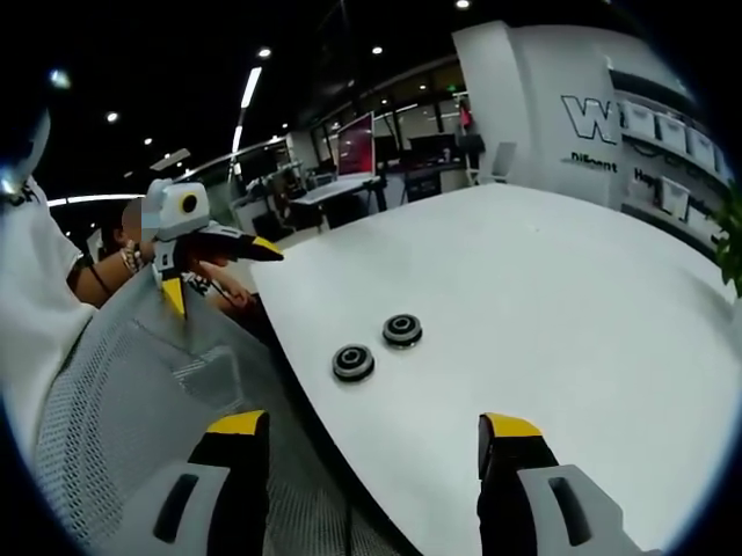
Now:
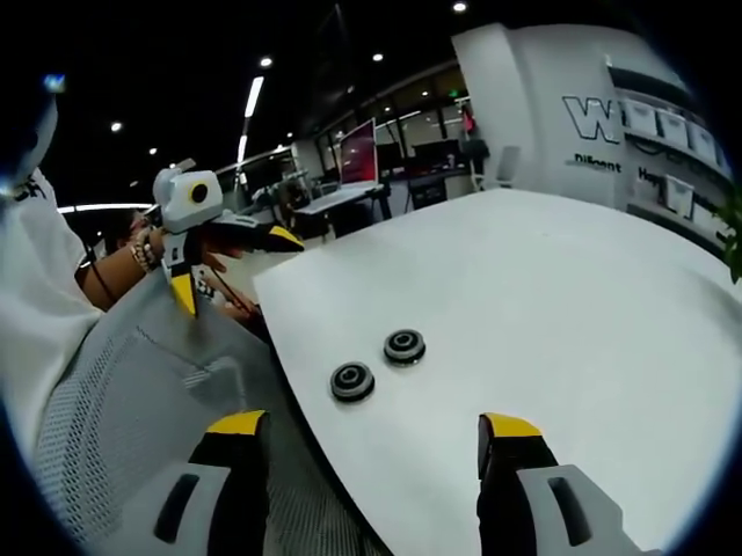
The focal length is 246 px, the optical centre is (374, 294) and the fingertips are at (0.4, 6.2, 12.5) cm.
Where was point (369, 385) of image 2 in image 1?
[369, 366]
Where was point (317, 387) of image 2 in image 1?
[318, 368]
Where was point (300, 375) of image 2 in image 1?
[301, 359]
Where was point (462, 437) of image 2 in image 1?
[461, 432]
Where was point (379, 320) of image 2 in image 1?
[376, 307]
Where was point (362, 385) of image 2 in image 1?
[363, 365]
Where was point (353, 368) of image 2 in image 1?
[354, 350]
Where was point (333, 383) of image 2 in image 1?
[335, 364]
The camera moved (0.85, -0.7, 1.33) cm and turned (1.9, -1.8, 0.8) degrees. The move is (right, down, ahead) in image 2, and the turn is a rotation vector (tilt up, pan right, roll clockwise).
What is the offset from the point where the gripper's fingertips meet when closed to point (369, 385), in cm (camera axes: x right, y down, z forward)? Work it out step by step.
Match in image 1: (369, 366)
Lens distortion: too large to triangulate
Depth by eye ≈ 22.2 cm
Right of the camera ≈ -0.4 cm
Down from the camera ≈ 8.7 cm
From the fingertips = (right, down, depth) - fingertips = (-0.4, 8.7, 22.2) - (0.4, 6.2, 12.5) = (-0.8, 2.5, 9.7) cm
Is that point where the fingertips would close? no
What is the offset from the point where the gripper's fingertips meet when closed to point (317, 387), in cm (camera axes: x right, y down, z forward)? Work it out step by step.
Match in image 1: (318, 368)
Lens distortion: too large to triangulate
Depth by eye ≈ 24.9 cm
Right of the camera ≈ -6.2 cm
Down from the camera ≈ 10.2 cm
From the fingertips = (right, down, depth) - fingertips = (-6.2, 10.2, 24.9) - (0.4, 6.2, 12.5) = (-6.6, 4.0, 12.4) cm
Is that point where the fingertips would close? no
